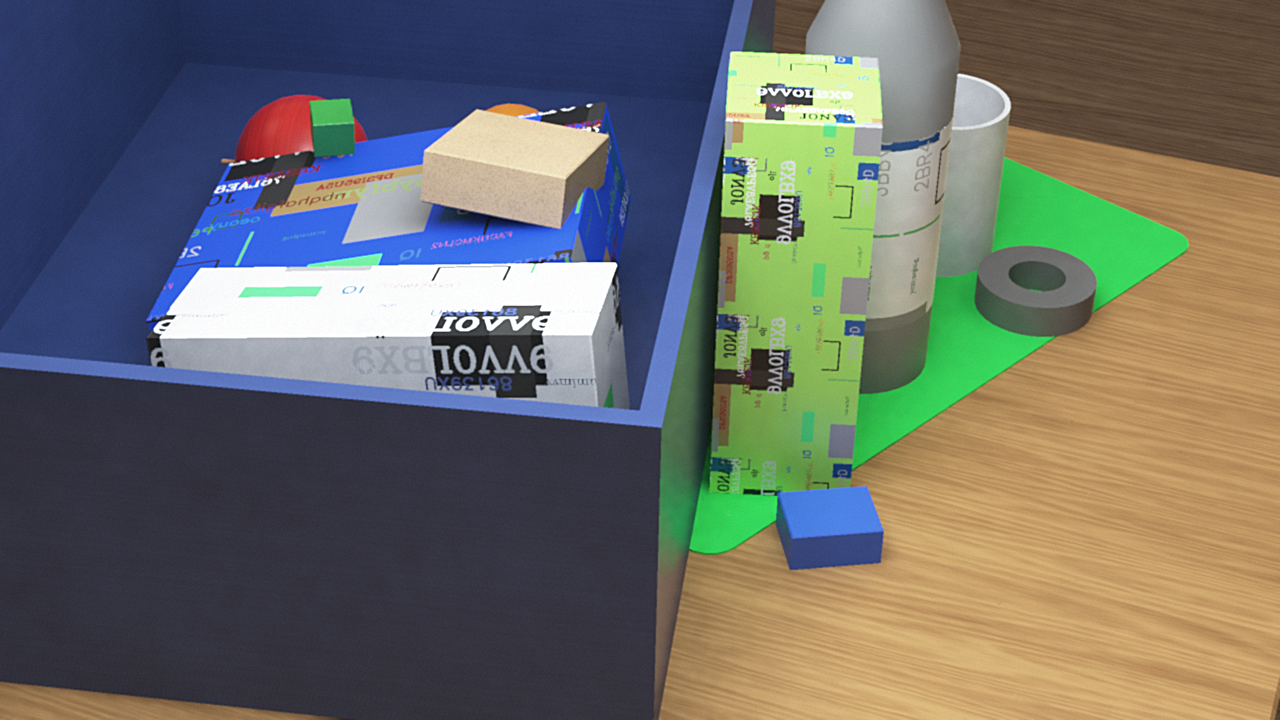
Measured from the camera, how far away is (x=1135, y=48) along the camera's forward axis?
3357mm

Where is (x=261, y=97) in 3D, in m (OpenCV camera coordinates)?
(-0.246, -0.170, 1.393)

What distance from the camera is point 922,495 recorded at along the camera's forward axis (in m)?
1.062

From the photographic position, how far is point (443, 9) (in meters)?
1.385

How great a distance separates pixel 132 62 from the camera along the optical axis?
4.364 feet

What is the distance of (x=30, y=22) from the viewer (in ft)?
3.827

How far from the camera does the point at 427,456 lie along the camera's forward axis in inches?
32.97

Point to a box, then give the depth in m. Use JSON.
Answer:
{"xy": [793, 269], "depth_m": 0.983}

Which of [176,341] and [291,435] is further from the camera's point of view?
[176,341]

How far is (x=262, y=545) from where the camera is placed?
2.870 feet

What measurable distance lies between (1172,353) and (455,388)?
0.459m

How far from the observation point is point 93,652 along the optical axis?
92.2 cm

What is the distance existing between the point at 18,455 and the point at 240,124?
531 mm

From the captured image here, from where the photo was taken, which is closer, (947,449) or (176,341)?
(176,341)

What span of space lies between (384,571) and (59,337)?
366mm

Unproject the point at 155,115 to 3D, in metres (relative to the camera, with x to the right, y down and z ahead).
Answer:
(-0.309, -0.156, 1.370)

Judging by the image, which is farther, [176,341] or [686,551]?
[686,551]

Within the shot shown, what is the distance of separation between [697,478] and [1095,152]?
1.497 ft
